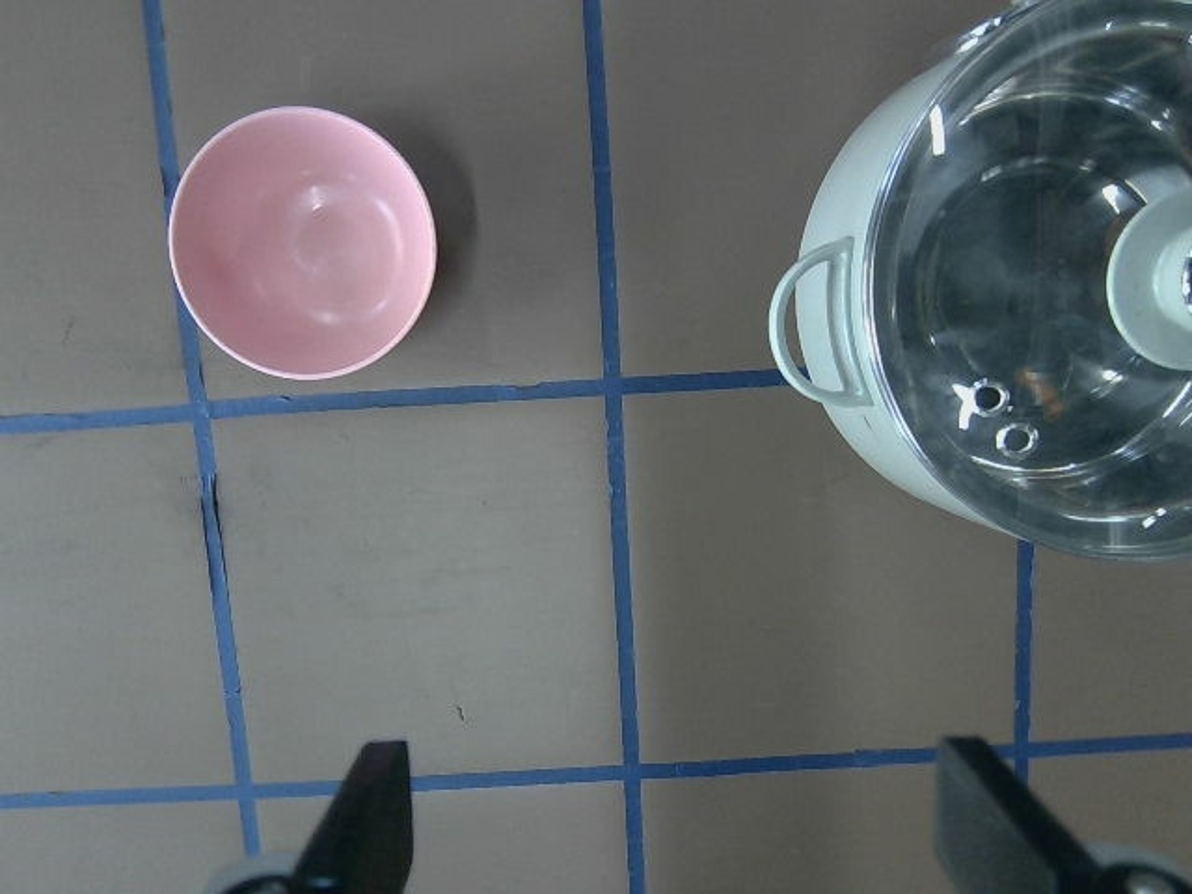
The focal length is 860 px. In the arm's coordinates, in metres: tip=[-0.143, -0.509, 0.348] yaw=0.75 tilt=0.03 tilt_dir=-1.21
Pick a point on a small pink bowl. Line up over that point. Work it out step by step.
Small pink bowl: pixel (300, 215)
Spot straight below the gripper: (628, 471)
Gap right in the image: about -0.179 m
Gap up in the image: about 0.146 m
Image right, in the arm's axes = (cos(yaw), sin(yaw)) = (cos(0.75), sin(0.75)) = (0.732, 0.682)
Image up, in the arm's axes = (-sin(yaw), cos(yaw)) = (-0.682, 0.732)
Move = gap right * image right + gap up * image up = -0.179 * (0.732, 0.682) + 0.146 * (-0.682, 0.732) = (-0.231, -0.015) m
Goal = tip + move = (-0.143, -0.509) + (-0.231, -0.015) = (-0.374, -0.524) m
Length of the move = sqrt((-0.231)^2 + (-0.015)^2) = 0.231 m
Lined up already (within 0.02 m)? 0.231 >= 0.02, so no
